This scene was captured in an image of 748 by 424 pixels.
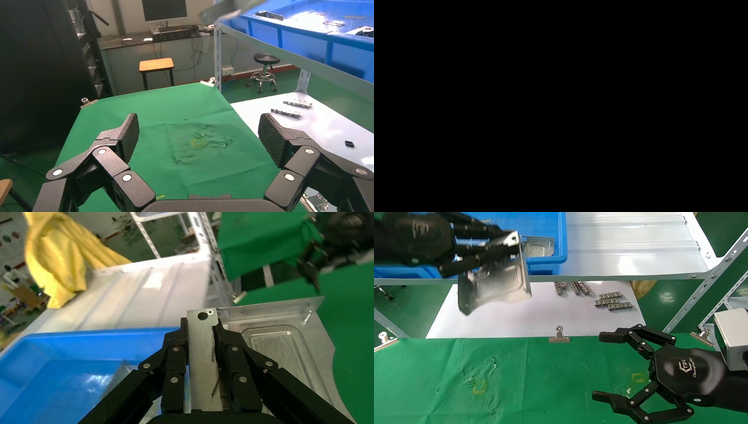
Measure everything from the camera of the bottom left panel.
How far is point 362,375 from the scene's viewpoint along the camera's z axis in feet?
1.471

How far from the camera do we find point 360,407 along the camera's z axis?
41.1 cm

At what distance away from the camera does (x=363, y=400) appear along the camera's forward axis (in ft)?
1.363

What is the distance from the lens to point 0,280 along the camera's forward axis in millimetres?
3917

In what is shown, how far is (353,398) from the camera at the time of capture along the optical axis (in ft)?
1.392

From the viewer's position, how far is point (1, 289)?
12.979 ft

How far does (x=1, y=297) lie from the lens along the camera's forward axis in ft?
13.031

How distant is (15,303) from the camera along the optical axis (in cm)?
415.9
